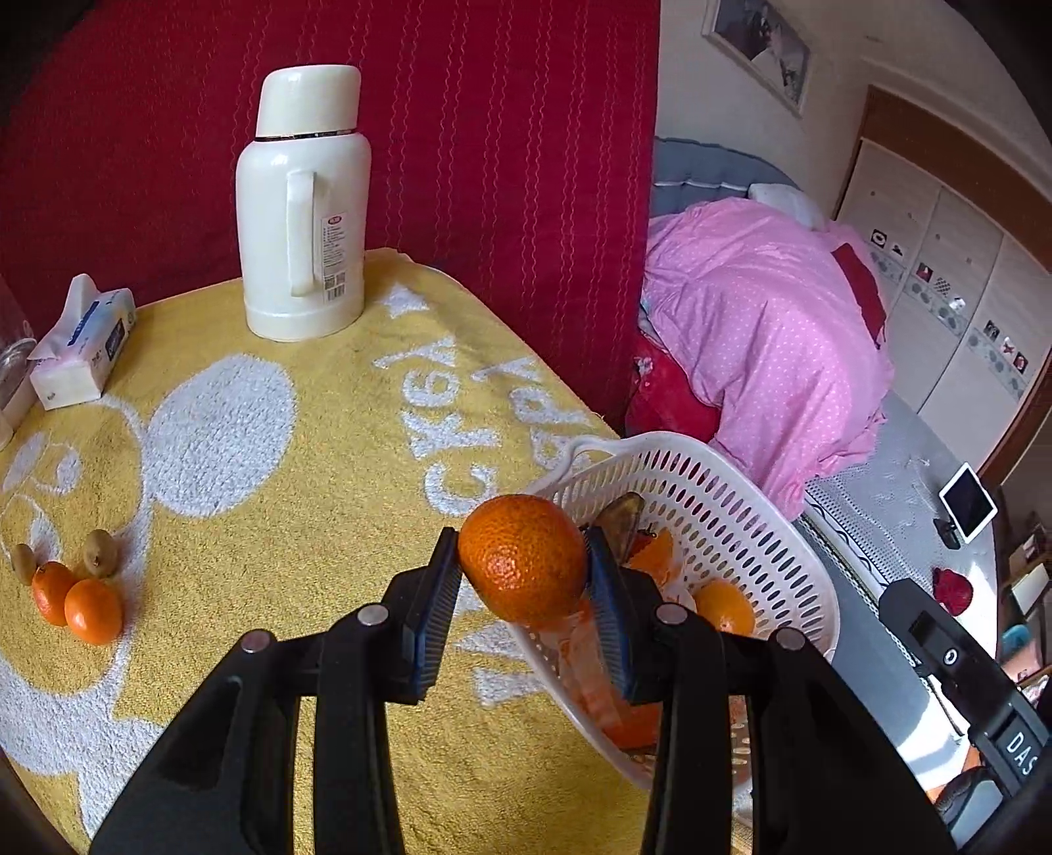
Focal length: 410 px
> In a list sorted by increasing x-coordinate, would an object exactly at the image centre come before or after the white basket @ (728, 533)?
A: after
B: before
B
> A hand reaching in from which edge of the photo is less likely to knock the yellow towel @ (264, 482), right or left?
A: right
B: left
A
